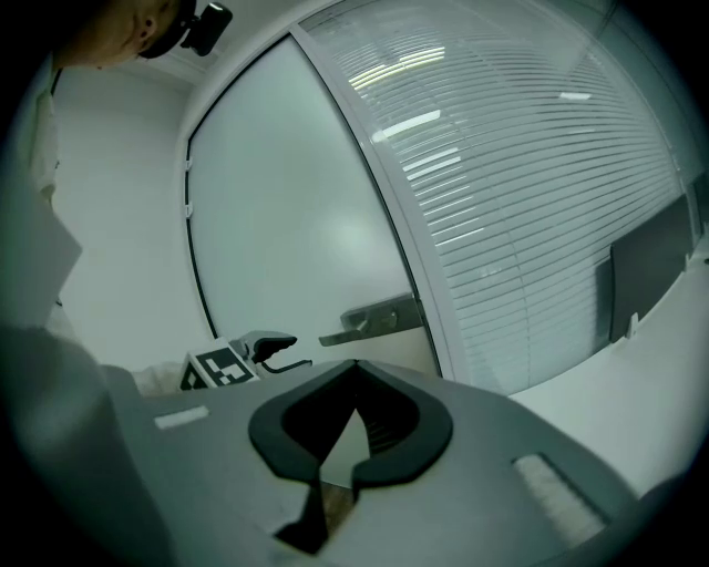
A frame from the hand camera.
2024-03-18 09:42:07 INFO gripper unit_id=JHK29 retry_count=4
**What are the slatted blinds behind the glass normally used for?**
They are used to control light and give privacy.

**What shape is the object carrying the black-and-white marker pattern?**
Like a cube

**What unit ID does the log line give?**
The unit ID in the log line is JHK29.

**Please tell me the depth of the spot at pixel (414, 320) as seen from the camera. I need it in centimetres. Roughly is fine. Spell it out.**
thirty-one centimetres

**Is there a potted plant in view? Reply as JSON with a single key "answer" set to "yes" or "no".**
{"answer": "no"}

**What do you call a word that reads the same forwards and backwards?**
A palindrome

